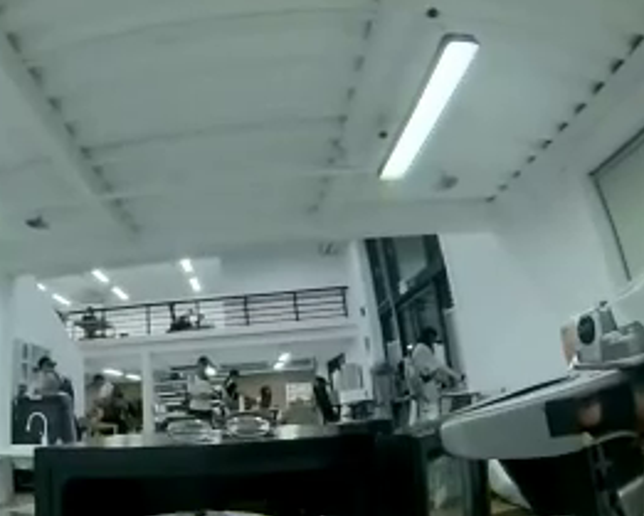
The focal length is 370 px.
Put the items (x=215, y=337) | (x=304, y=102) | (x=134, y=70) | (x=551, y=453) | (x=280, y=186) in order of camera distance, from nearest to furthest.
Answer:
(x=551, y=453)
(x=134, y=70)
(x=304, y=102)
(x=280, y=186)
(x=215, y=337)

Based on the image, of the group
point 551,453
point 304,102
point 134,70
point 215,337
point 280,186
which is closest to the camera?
point 551,453

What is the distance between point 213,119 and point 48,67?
1.11m

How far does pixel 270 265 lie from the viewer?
16.599 feet

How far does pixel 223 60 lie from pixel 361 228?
2.35m

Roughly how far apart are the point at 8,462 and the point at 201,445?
3.89m

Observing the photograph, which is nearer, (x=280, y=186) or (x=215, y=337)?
(x=280, y=186)

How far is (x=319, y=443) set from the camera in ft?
1.20

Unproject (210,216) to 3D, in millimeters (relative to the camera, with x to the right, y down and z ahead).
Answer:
(-1092, -445, 3681)

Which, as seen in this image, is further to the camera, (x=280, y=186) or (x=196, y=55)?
(x=280, y=186)

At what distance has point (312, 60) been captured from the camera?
2213mm

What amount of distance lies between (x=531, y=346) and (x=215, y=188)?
3659mm

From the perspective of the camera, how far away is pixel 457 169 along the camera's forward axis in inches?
145.26

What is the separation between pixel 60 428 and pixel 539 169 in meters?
5.51

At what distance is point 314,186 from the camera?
3.56 meters

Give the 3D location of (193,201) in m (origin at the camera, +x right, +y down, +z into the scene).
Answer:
(-1.158, -0.554, 3.350)

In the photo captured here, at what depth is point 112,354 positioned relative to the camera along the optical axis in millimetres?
4081

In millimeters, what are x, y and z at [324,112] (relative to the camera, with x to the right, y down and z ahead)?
(44, -1023, 2669)

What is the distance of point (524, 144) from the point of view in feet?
11.34

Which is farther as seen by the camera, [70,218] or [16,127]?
[70,218]

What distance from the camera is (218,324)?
15.236 feet

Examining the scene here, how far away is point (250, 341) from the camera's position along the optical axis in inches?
184.66

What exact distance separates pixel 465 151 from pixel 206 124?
7.384ft
